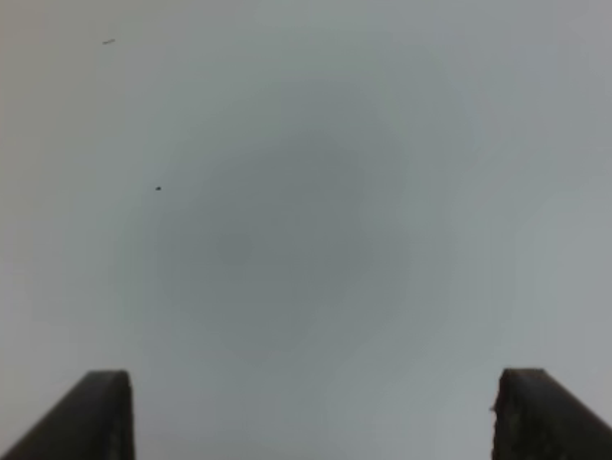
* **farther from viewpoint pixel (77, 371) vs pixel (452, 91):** Pixel (452, 91)
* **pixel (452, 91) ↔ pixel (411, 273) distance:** 124 millimeters
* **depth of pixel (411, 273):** 432 millimeters
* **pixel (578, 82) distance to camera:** 497 millimeters
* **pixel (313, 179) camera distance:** 468 millimeters
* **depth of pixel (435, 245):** 441 millimeters
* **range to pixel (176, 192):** 468 millimeters
